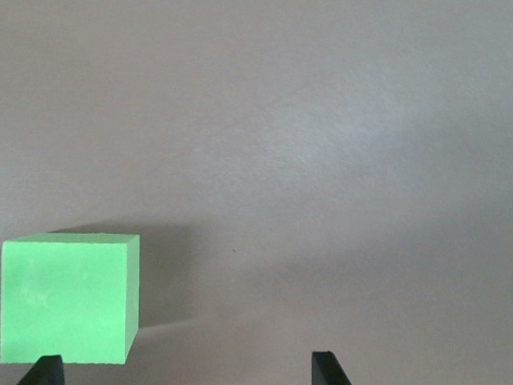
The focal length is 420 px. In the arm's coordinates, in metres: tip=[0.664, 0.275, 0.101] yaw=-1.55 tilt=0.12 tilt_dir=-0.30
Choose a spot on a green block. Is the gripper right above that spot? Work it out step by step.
Green block: pixel (69, 289)
Where the gripper would land: (193, 299)
Gap right in the picture ≈ -0.059 m
Gap up in the picture ≈ 0.020 m
Picture right, in the arm's axes = (cos(yaw), sin(yaw)) = (cos(-1.55), sin(-1.55)) = (0.021, -1.000)
Picture up, in the arm's axes = (-sin(yaw), cos(yaw)) = (1.000, 0.021)
Move = gap right * picture right + gap up * picture up = -0.059 * (0.021, -1.000) + 0.020 * (1.000, 0.021) = (0.019, 0.059) m
Target = tip + move = (0.664, 0.275) + (0.019, 0.059) = (0.683, 0.334) m
Distance to move = sqrt(0.019^2 + 0.059^2) = 0.062 m
Lined up (within 0.02 m)? 0.062 >= 0.02, so no
